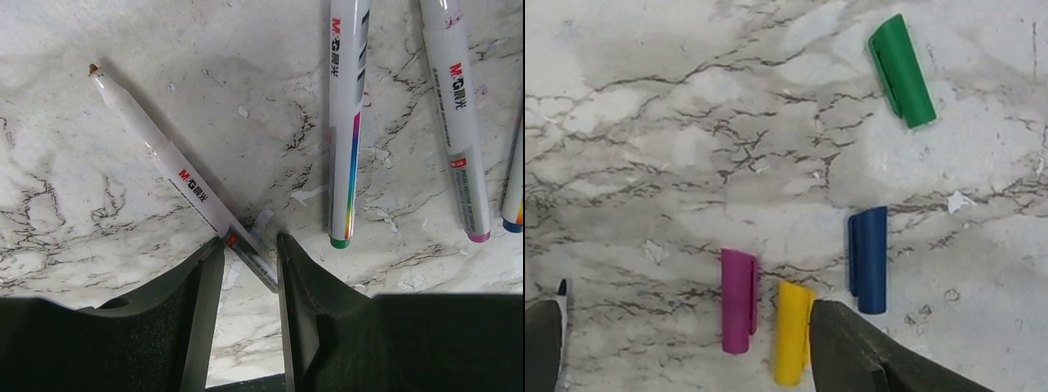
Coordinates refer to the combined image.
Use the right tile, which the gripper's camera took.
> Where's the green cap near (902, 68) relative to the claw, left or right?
Right
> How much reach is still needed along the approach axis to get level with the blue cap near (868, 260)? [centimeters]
About 5.5 cm
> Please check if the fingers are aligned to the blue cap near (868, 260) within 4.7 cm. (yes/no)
No
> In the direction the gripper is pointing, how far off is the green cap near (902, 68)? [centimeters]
About 10.6 cm
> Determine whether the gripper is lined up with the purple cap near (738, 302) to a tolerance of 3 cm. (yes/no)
No
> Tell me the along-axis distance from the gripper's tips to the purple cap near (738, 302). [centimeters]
About 4.7 cm
